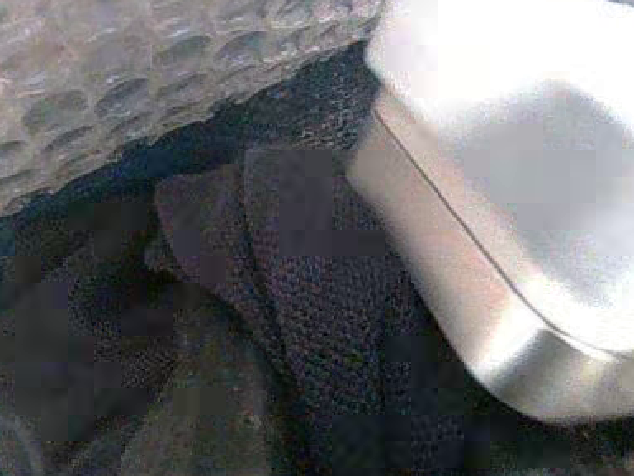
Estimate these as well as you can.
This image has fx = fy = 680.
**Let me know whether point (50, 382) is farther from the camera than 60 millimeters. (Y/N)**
Y

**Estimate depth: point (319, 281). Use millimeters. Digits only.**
67

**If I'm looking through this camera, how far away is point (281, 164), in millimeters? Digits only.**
79

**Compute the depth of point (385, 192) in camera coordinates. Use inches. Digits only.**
2.8

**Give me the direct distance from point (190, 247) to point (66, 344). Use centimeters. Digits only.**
4.5

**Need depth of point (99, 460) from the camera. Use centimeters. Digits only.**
10.3

